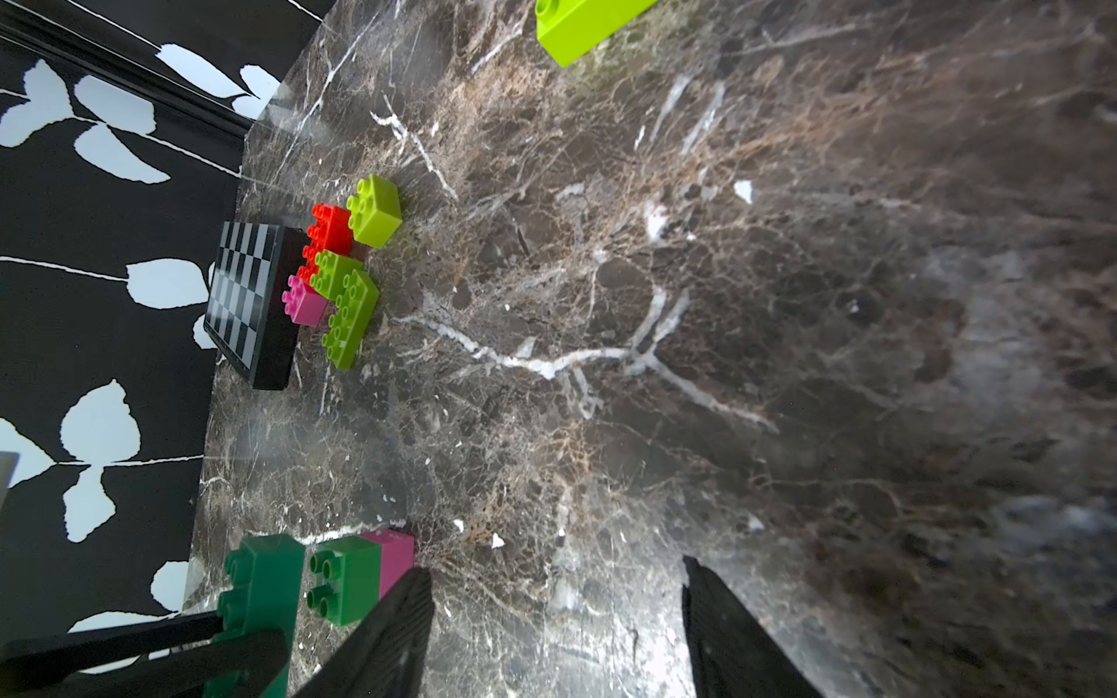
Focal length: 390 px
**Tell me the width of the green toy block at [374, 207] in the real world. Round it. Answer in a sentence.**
It's about 3cm across.

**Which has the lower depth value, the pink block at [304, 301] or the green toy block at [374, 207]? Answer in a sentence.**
Pretty sure it's the green toy block.

